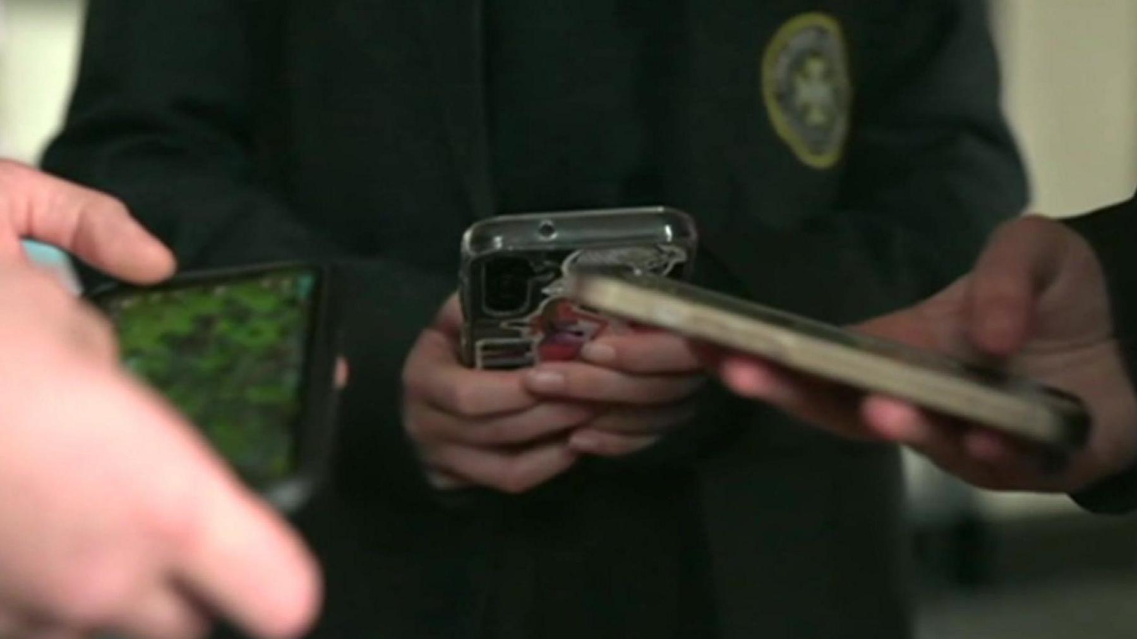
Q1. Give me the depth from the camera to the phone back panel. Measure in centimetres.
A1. 74.0 cm

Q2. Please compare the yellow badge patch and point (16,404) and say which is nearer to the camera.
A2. Point (16,404)

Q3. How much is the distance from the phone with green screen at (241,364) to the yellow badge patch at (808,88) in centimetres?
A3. 26.9 cm

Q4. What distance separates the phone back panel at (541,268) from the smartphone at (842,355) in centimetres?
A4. 15.7 cm

